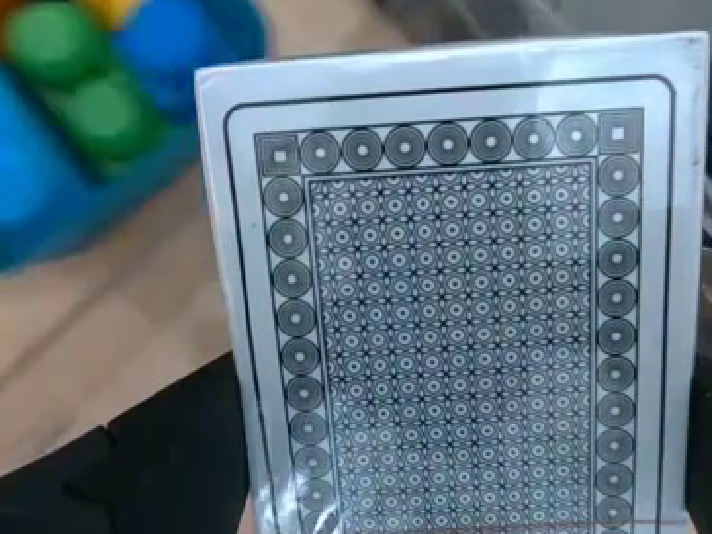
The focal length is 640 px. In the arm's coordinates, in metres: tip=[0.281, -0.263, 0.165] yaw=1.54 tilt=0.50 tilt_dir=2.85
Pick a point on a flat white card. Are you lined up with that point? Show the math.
Flat white card: pixel (458, 300)
Where the gripper would land: (453, 372)
Error right in the image ≈ -0.004 m
Error up in the image ≈ 0.011 m
Image right, in the arm's axes = (cos(yaw), sin(yaw)) = (cos(1.54), sin(1.54)) = (0.031, 1.000)
Image up, in the arm's axes = (-sin(yaw), cos(yaw)) = (-1.000, 0.031)
Move = error right × image right + error up × image up = -0.004 × (0.031, 1.000) + 0.011 × (-1.000, 0.031) = (-0.011, -0.004) m
Target = tip + move = (0.281, -0.263) + (-0.011, -0.004) = (0.270, -0.267) m
Distance to move = √((-0.011)² + (-0.004)²) = 0.012 m
Lined up (within 0.02 m)? 0.012 < 0.02, so yes
